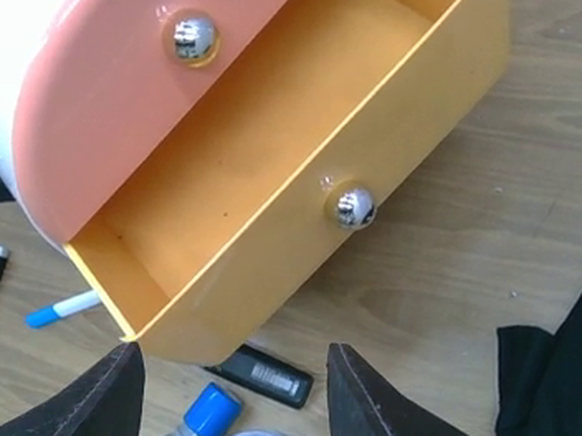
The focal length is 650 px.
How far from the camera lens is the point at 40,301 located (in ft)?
1.699

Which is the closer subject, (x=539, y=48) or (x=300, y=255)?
(x=300, y=255)

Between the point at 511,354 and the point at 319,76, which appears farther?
the point at 511,354

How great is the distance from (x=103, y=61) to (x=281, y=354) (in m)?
0.245

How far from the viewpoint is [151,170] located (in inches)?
14.40

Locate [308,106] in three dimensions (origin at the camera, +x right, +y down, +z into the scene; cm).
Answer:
(0.9, -5.8, 34.6)

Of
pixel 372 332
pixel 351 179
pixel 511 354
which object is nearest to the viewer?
pixel 351 179

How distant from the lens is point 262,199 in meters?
0.339

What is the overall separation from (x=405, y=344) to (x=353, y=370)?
29.5cm

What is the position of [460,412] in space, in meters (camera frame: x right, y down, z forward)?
(0.101, 0.115, 0.382)

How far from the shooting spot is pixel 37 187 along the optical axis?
0.869 feet

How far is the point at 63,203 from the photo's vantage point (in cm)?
27.7

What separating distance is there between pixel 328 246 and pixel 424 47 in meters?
0.101

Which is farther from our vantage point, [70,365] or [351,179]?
[70,365]

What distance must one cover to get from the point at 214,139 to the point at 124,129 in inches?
3.54

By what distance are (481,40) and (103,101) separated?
0.534 feet

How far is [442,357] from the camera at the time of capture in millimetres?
395

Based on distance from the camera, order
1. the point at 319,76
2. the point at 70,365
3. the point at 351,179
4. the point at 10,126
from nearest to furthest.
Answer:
the point at 10,126 → the point at 351,179 → the point at 319,76 → the point at 70,365

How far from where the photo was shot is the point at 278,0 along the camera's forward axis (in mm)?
291

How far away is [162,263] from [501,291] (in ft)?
0.668

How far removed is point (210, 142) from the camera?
359 mm

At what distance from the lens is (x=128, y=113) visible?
0.270 meters

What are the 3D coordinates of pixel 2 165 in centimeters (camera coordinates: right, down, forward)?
(-12.2, -2.2, 27.0)
